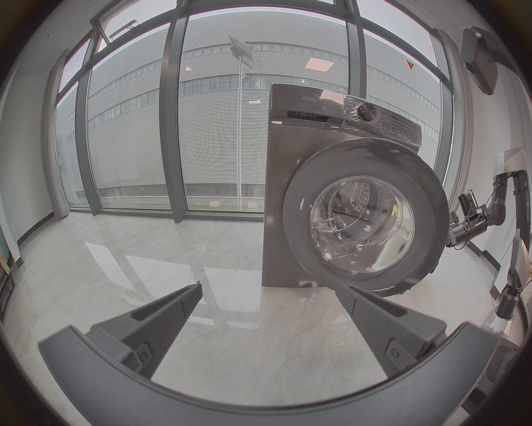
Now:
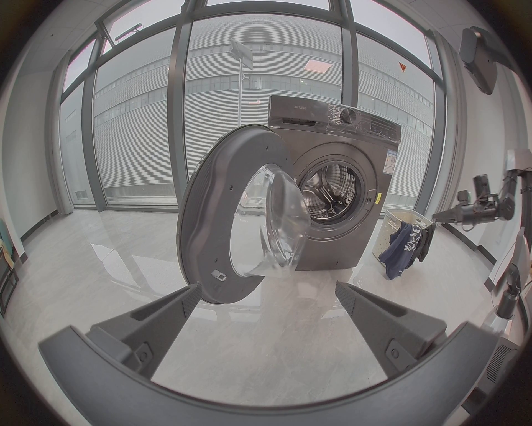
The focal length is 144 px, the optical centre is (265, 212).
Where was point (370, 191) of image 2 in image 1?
[388, 201]
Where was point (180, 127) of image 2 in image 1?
[174, 127]
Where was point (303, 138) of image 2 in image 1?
[313, 138]
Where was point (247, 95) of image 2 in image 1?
[247, 94]
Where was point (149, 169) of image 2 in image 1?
[143, 171]
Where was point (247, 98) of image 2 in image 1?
[247, 97]
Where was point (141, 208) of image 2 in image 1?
[135, 213]
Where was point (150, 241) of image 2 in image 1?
[142, 250]
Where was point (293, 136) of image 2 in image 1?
[301, 134]
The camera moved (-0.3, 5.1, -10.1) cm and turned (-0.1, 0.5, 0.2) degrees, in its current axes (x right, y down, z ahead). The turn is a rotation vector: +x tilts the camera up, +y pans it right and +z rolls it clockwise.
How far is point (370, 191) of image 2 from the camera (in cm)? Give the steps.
Same point in image 1: (388, 201)
Lens distortion: too large to triangulate
Estimated depth ≈ 57.0 cm
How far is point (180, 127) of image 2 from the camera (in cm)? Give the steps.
Same point in image 1: (174, 127)
Lens distortion: too large to triangulate
Estimated depth ≈ 104.8 cm
